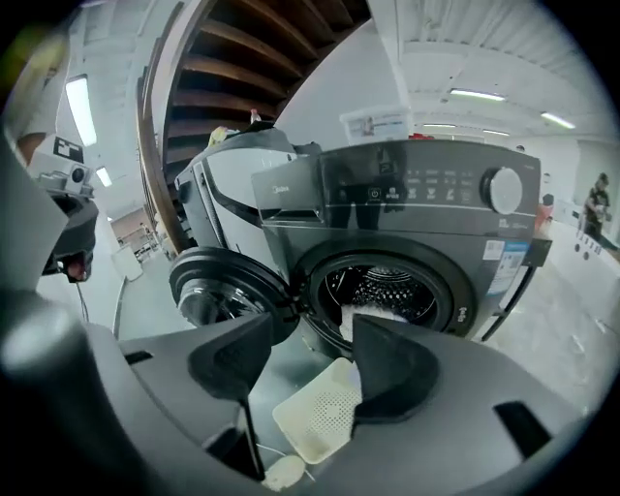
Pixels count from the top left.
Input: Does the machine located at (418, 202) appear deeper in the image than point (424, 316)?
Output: No
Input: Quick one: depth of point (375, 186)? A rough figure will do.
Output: 0.20 m
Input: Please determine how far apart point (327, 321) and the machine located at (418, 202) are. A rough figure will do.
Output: 0.43 m
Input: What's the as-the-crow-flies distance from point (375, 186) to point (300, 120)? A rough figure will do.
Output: 1.74 m
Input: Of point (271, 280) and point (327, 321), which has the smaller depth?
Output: Point (271, 280)
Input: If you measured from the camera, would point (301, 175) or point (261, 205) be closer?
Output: Point (301, 175)
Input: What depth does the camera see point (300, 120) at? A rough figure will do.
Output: 1.34 m
